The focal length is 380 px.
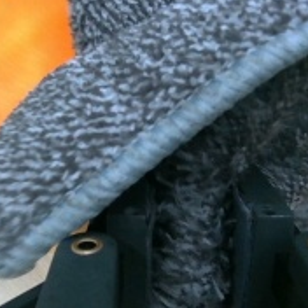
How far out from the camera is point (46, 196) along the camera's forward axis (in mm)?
68

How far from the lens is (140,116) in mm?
68

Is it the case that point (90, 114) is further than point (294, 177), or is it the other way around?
point (294, 177)

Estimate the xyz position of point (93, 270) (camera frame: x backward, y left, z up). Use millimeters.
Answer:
(-62, 10, -19)

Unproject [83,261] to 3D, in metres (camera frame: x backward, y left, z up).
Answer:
(-0.065, 0.012, -0.018)

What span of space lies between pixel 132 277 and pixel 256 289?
0.025 metres

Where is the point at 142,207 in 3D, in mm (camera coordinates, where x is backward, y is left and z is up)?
(-77, 2, -11)

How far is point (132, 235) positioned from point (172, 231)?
0.50 inches

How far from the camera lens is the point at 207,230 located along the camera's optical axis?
0.084 m

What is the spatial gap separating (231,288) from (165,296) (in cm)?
1.5

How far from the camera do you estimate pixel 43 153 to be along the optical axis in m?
0.068

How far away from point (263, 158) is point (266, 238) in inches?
1.06

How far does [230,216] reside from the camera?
8.6cm

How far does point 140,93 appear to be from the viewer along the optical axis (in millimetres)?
69

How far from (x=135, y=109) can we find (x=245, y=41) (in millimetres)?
23

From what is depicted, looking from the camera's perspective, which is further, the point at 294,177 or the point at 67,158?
the point at 294,177

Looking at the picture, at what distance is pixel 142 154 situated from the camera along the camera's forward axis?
0.068 meters

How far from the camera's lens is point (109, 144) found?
0.067 meters

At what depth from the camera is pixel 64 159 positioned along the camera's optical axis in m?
0.068

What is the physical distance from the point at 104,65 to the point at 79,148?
0.054ft
